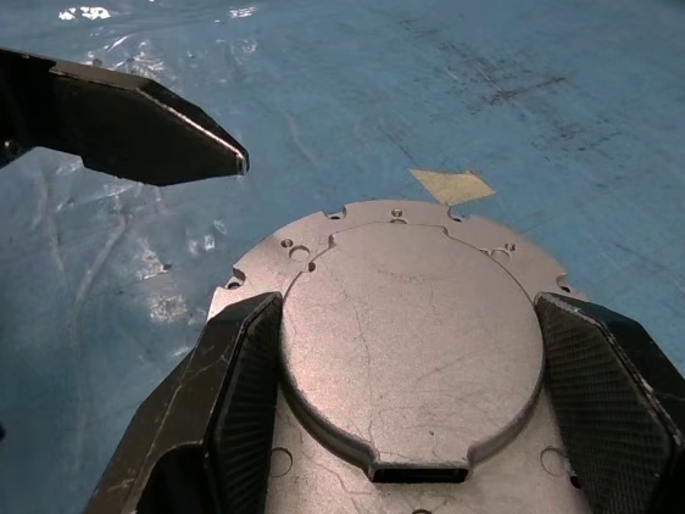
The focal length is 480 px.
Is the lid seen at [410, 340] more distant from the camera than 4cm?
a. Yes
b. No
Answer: a
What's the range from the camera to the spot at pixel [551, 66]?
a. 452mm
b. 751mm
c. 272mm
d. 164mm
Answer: c
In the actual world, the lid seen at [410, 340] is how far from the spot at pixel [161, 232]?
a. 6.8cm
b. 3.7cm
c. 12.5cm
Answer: c
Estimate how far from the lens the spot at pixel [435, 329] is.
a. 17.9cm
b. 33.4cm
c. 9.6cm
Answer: c
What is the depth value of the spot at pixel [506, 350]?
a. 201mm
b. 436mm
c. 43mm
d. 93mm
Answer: d
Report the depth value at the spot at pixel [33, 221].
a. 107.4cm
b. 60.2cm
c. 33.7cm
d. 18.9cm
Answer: d
